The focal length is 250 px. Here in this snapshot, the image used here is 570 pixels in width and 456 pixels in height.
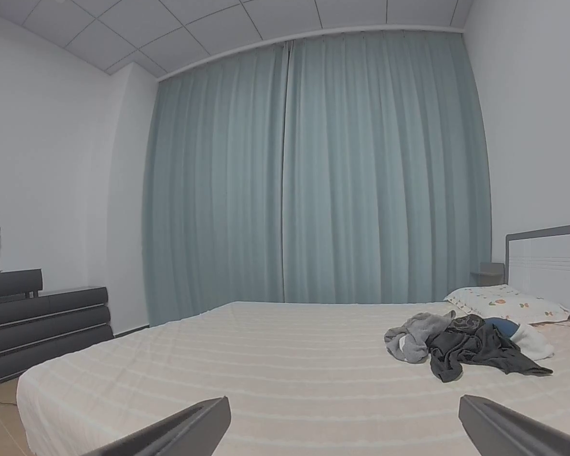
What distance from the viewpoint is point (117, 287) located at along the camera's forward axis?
88.41 inches

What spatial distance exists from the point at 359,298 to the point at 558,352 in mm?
1420

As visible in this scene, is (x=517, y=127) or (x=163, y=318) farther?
(x=163, y=318)

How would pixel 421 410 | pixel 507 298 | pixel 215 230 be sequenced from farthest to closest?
pixel 215 230, pixel 507 298, pixel 421 410

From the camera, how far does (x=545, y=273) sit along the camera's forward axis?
0.812 metres

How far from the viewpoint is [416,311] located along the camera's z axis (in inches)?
46.63

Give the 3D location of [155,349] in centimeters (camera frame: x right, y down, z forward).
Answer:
(-49.0, 41.1, 81.0)

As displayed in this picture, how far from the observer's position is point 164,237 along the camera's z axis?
2505 millimetres

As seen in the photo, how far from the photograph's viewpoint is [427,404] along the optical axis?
364 millimetres

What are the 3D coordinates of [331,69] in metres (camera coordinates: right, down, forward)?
(0.357, -1.451, 2.116)

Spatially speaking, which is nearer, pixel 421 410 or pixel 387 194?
pixel 421 410

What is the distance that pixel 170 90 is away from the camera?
2.753m

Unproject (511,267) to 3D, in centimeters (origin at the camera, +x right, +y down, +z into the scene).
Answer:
(140.9, 18.9, 115.3)

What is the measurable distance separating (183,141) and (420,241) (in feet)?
7.956

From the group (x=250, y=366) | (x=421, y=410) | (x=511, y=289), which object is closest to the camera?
(x=421, y=410)

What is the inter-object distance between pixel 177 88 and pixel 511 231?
11.390 feet

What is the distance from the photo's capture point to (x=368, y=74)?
6.562ft

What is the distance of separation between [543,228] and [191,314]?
2789mm

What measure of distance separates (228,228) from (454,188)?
74.96 inches

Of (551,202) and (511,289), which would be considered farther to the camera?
(511,289)

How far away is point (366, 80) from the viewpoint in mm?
1996

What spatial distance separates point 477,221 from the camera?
5.255 ft

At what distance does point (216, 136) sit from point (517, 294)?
8.689ft
